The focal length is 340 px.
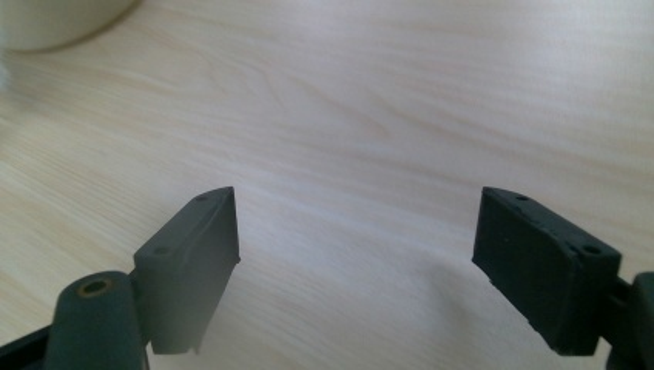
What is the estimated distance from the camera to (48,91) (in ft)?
0.700

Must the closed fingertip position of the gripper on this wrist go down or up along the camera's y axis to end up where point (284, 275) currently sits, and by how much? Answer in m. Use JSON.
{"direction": "down", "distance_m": 0.029}

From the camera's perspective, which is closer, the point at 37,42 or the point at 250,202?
the point at 250,202

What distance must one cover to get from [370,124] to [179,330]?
13.1 cm

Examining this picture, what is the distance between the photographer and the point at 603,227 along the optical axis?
0.133 meters

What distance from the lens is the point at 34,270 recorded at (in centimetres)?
15.2

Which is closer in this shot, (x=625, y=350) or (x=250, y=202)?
(x=625, y=350)

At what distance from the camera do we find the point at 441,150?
0.159 meters

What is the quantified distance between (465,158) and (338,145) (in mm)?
60

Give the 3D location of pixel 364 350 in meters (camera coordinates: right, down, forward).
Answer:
(0.014, 0.060, 0.121)

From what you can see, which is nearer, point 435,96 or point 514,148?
point 514,148

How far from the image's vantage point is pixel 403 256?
0.446ft

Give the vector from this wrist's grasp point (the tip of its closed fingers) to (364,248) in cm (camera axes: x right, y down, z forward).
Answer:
(0.7, 1.8, 2.7)

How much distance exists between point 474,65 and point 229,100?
0.138 m

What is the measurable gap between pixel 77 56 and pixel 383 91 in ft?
0.692

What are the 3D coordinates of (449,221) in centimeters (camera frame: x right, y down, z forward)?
(5.2, 1.5, 14.1)

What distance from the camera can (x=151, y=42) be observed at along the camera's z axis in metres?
0.226

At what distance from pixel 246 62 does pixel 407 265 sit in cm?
15.3

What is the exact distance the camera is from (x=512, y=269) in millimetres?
84

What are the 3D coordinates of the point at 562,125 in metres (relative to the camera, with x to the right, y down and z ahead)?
(0.112, -0.029, 0.158)

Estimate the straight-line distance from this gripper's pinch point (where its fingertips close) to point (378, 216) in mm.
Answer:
37

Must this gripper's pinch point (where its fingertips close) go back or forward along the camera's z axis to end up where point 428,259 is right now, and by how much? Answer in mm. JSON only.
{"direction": "forward", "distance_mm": 22}

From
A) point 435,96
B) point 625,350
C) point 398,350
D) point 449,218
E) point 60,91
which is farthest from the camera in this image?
point 60,91

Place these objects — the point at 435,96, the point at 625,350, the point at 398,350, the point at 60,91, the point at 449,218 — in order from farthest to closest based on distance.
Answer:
the point at 60,91 → the point at 435,96 → the point at 449,218 → the point at 398,350 → the point at 625,350

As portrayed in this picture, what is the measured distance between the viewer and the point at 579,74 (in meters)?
0.172

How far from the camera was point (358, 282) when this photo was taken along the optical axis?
133mm

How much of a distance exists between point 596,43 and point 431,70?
9.0 cm
